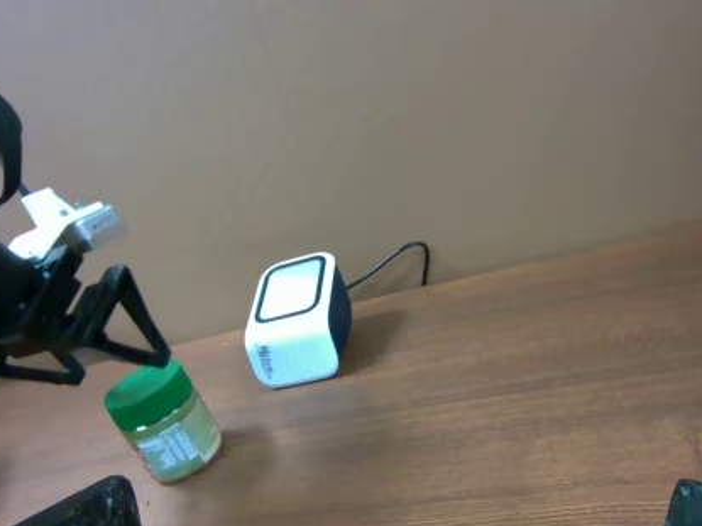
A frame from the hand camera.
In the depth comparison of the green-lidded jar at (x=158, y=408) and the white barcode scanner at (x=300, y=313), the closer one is the green-lidded jar.
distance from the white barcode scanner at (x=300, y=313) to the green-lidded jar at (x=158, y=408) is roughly one hundred fifty-one millimetres
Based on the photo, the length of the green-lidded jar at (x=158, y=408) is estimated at ninety-five millimetres.
